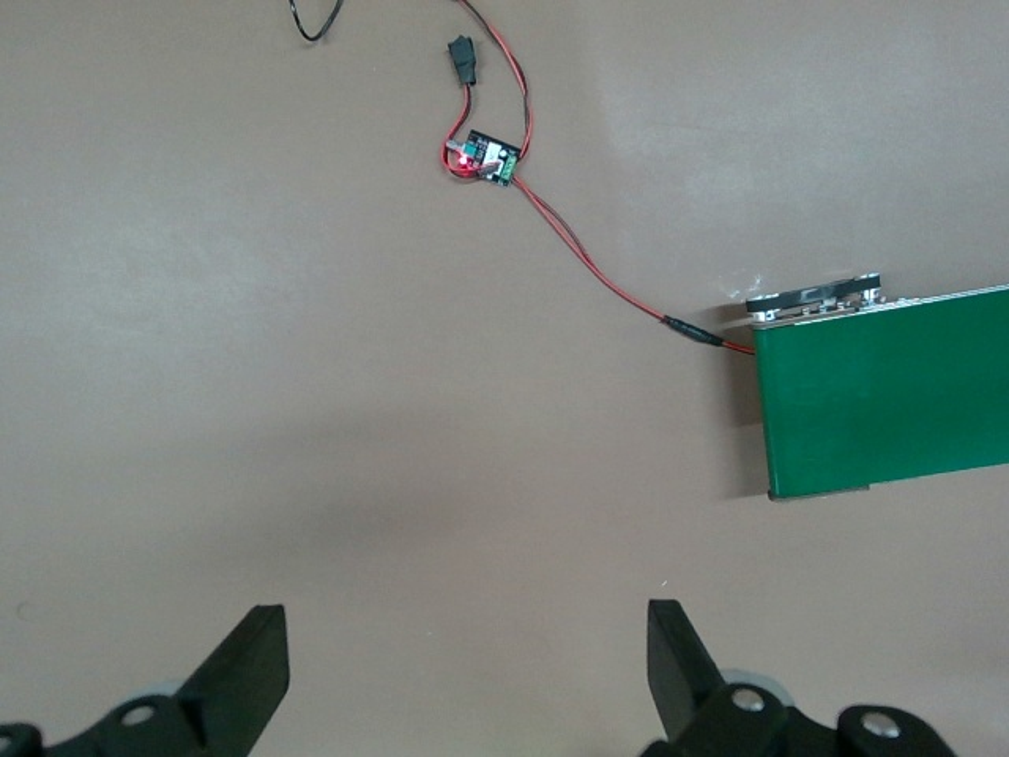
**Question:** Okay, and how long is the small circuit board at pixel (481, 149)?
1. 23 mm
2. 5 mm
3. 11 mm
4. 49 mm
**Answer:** 4. 49 mm

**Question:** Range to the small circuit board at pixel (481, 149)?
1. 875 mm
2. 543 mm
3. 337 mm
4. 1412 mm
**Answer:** 2. 543 mm

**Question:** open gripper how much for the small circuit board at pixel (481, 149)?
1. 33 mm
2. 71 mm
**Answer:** 1. 33 mm

